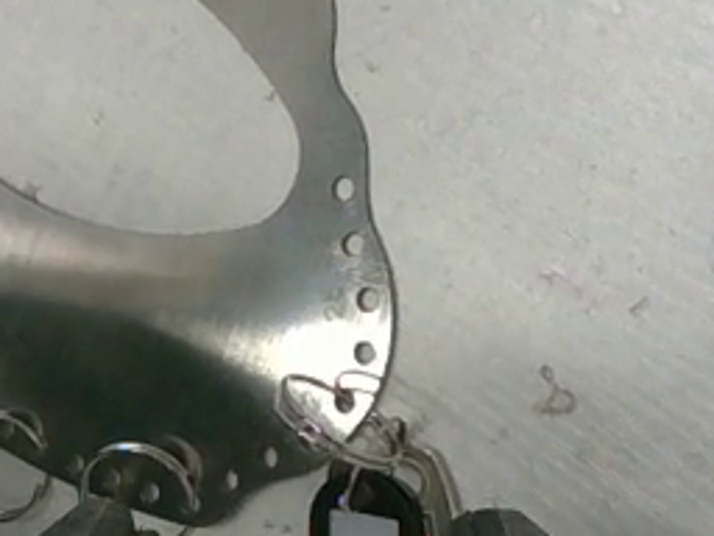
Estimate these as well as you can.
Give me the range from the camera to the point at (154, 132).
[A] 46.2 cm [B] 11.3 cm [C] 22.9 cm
[C]
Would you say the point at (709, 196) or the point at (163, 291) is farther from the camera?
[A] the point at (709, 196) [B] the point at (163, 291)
[B]
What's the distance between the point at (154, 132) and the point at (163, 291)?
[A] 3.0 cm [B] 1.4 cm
[A]
